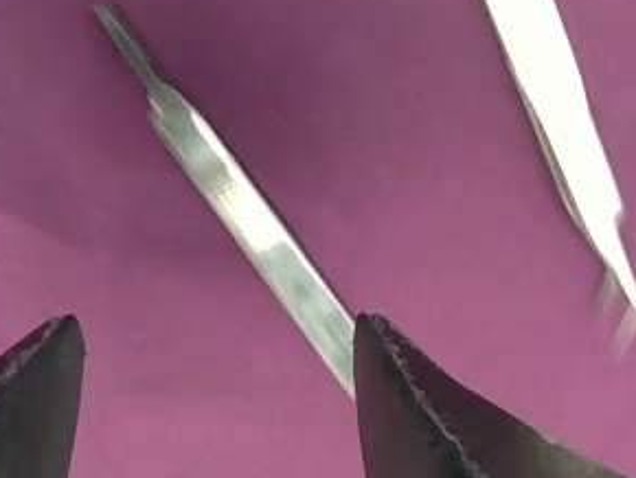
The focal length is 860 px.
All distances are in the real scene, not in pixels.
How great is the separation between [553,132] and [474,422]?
75 mm

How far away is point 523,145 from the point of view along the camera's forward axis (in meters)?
0.160

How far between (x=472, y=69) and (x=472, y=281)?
0.167 feet

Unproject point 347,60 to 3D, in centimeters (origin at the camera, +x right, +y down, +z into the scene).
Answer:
(0.5, -3.0, 14.4)

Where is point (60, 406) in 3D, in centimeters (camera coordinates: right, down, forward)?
(-3.9, 2.5, 12.9)

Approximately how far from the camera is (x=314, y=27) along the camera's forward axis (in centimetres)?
13.9

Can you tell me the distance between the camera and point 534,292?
185mm

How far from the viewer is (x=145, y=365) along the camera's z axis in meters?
0.186

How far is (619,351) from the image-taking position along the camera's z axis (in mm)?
201

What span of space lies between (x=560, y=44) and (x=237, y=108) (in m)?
0.056

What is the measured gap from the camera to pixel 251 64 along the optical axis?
142 millimetres

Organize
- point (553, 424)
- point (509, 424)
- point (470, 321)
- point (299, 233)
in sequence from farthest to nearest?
point (553, 424) > point (470, 321) > point (299, 233) > point (509, 424)

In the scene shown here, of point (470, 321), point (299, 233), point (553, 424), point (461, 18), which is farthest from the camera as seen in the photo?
point (553, 424)

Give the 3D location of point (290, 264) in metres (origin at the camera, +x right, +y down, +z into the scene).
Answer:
(-0.006, 0.005, 0.172)

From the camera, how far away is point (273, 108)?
0.148 m

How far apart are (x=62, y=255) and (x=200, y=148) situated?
0.037 metres

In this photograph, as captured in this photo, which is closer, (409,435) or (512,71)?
(409,435)

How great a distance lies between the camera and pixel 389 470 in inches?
4.52

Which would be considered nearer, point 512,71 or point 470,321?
point 512,71

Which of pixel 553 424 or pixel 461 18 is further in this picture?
pixel 553 424

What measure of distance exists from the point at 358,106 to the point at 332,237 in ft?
0.099

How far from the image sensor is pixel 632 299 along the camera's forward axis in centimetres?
18.6
